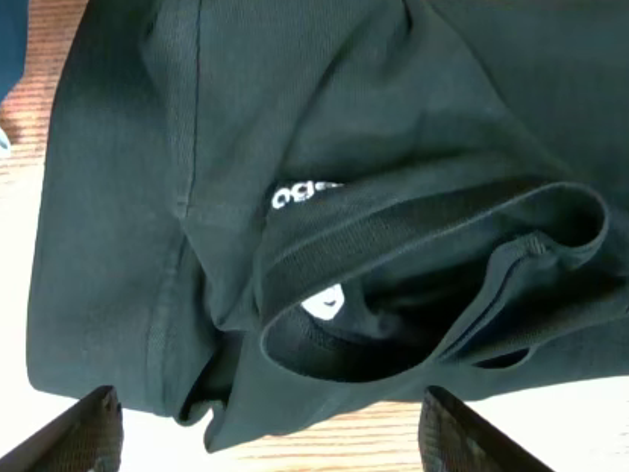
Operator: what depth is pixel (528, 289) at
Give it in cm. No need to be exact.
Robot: 22 cm
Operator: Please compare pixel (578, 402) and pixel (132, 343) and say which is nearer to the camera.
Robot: pixel (132, 343)
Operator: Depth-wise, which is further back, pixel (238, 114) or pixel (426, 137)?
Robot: pixel (426, 137)
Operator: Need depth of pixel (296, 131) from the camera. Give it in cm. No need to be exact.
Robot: 16 cm
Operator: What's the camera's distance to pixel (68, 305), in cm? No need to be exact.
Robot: 21 cm
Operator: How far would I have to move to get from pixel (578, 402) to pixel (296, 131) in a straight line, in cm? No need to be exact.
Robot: 21 cm
